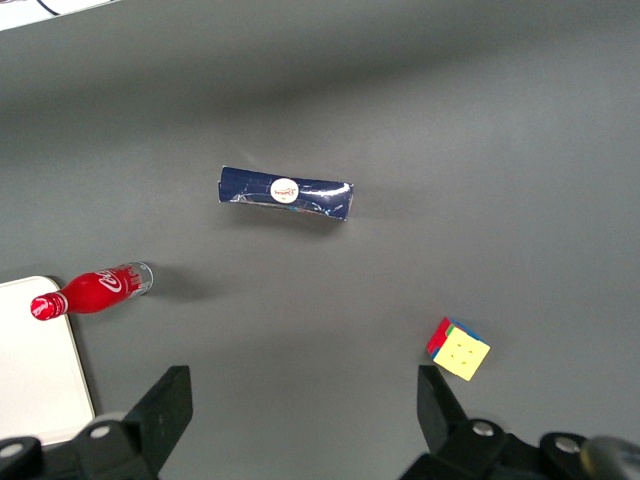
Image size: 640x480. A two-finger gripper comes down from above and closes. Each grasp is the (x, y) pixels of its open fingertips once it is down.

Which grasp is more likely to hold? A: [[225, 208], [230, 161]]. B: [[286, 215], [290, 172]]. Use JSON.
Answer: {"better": "B", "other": "off_balance"}

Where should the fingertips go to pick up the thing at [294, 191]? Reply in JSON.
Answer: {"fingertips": [[284, 217], [290, 169]]}

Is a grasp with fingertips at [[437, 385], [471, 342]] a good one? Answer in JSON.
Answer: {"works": false, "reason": "finger_hits_object"}

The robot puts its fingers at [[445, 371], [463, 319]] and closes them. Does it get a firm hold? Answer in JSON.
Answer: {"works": true}

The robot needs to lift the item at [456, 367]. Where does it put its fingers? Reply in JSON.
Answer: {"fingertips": [[439, 366], [472, 327]]}

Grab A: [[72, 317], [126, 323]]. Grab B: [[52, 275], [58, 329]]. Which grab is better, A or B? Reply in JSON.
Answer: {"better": "B", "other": "finger_hits_object"}

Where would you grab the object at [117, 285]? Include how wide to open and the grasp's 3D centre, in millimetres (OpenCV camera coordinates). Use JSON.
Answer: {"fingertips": [[61, 279], [76, 320]], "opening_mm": 49, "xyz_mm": [-296, 69, 441]}

